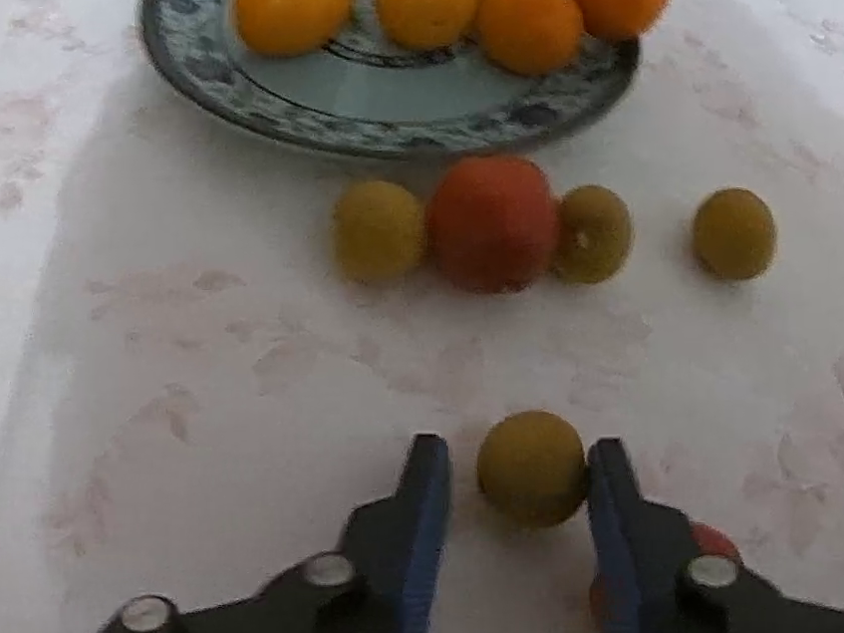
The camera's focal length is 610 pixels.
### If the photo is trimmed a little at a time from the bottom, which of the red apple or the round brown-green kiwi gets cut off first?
The round brown-green kiwi.

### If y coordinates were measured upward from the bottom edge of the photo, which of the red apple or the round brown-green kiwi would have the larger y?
The red apple.

